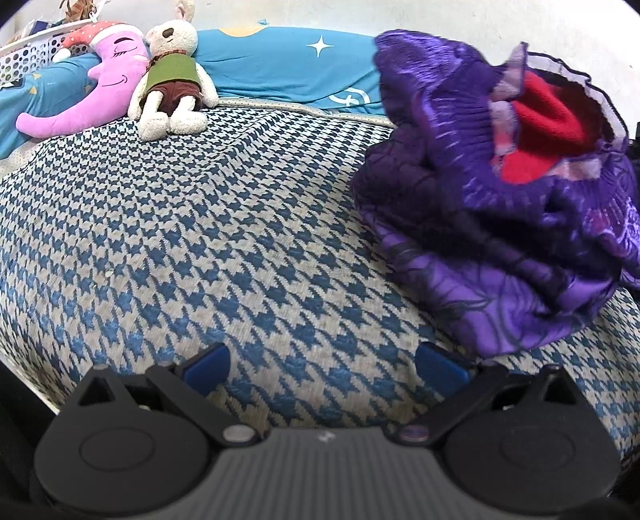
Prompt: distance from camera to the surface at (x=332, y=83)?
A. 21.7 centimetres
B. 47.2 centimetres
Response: B

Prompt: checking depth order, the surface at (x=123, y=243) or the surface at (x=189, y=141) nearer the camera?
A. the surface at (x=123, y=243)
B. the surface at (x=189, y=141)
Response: A

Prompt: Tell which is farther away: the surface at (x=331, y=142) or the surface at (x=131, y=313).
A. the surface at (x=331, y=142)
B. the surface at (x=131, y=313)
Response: A

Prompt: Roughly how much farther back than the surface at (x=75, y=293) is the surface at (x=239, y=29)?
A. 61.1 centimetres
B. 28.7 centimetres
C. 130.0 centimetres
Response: B

